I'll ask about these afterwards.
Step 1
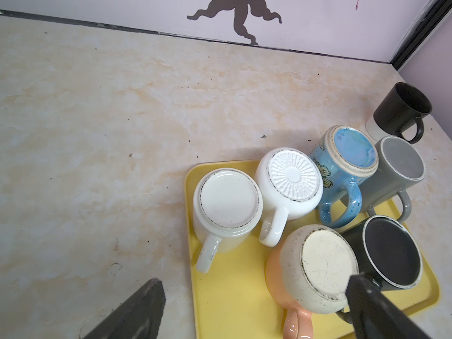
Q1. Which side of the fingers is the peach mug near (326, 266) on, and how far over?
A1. right 7.9 cm

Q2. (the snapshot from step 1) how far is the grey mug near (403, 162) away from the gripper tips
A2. around 30.5 cm

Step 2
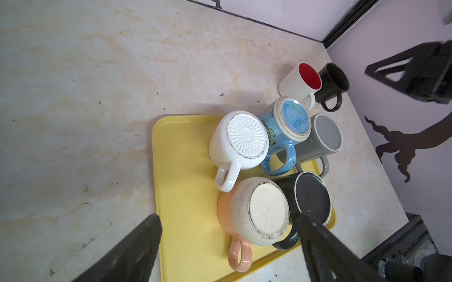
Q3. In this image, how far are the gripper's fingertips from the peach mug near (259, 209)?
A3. around 13.7 cm

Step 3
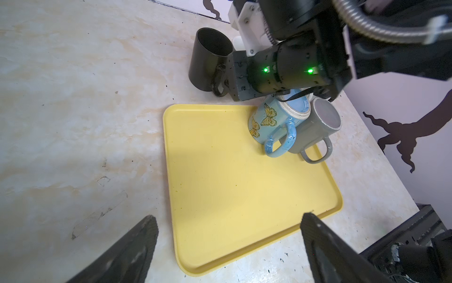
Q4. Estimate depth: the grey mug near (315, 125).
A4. around 31.4 cm

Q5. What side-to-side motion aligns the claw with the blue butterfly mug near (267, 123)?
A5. right 8.1 cm

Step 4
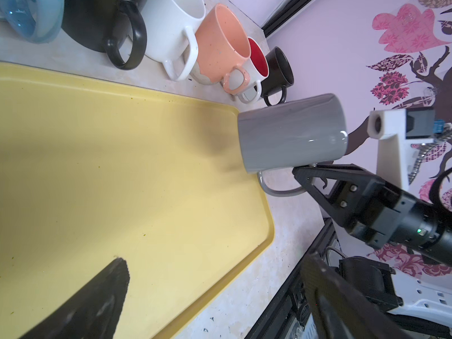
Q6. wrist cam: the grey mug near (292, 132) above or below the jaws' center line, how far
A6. up 2.0 cm

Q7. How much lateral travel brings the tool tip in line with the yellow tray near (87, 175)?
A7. left 12.6 cm

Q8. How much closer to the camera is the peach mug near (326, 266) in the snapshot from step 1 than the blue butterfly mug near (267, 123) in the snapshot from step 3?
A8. 10.3 cm

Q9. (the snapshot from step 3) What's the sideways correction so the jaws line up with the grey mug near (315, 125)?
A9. right 17.7 cm

